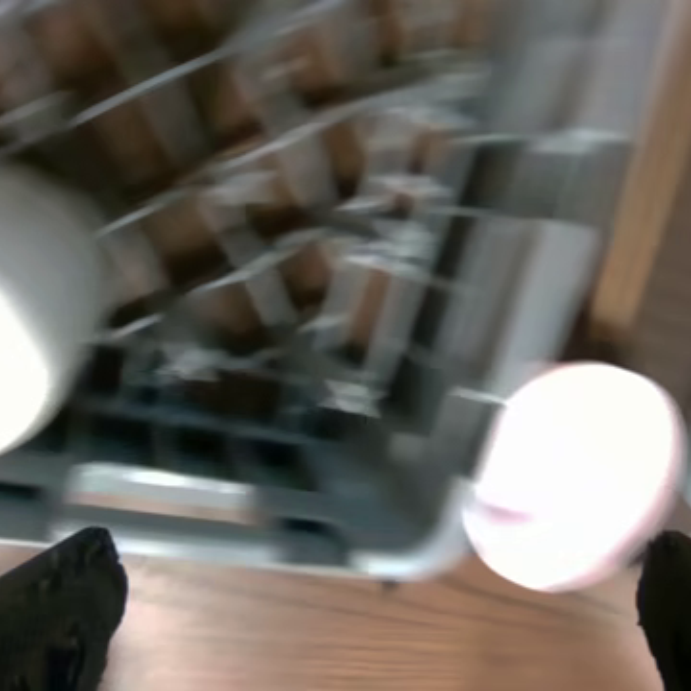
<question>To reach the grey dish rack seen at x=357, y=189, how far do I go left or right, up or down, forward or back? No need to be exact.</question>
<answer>1 cm left; 1 cm up; 20 cm forward</answer>
